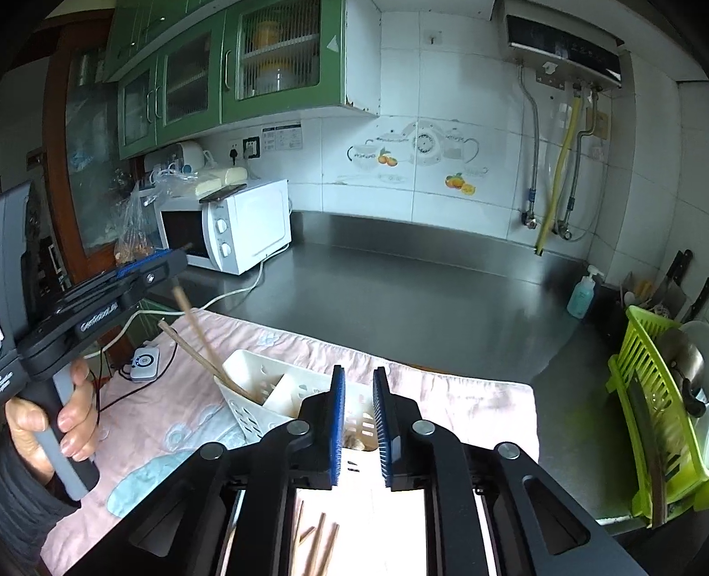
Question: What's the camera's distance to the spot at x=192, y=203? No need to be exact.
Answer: 74 centimetres

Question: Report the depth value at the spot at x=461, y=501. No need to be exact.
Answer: 5 centimetres

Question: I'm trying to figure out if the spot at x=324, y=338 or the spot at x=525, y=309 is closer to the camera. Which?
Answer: The spot at x=324, y=338

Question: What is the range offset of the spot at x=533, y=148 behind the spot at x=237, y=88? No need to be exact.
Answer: 9 centimetres

